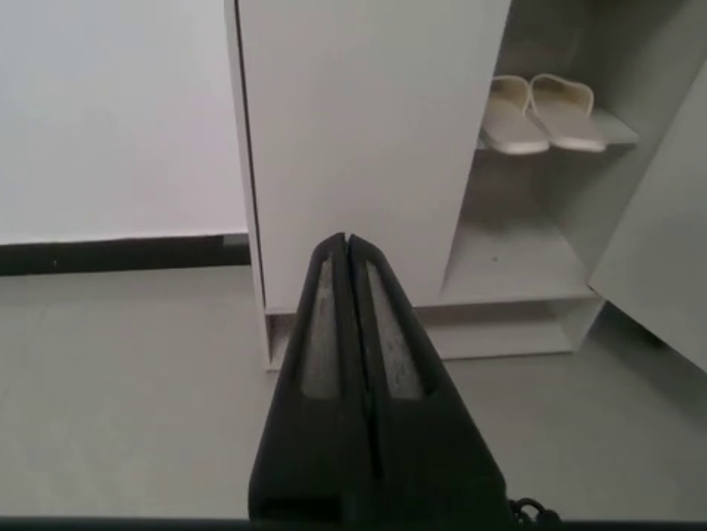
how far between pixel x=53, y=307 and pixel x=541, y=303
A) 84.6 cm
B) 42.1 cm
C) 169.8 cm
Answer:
A
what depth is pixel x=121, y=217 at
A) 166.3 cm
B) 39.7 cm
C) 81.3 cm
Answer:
C
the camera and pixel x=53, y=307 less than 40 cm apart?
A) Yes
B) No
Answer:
B
